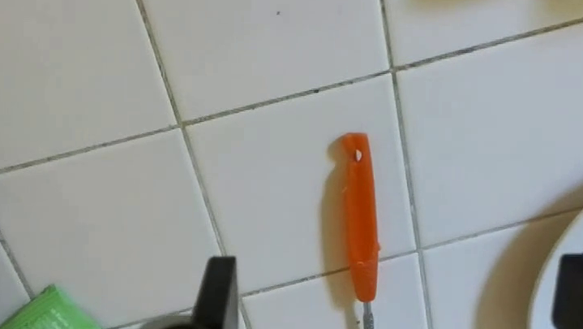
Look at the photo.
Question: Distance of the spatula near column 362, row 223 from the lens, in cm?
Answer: 32.4 cm, roughly.

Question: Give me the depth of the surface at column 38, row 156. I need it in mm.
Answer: Close to 302 mm.

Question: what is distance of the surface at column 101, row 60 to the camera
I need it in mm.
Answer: Maybe 288 mm.

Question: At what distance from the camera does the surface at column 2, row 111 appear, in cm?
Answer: Roughly 29.2 cm.

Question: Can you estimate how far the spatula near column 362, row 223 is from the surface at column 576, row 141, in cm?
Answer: About 12.8 cm apart.

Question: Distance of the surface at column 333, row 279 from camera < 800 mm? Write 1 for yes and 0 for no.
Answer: 1

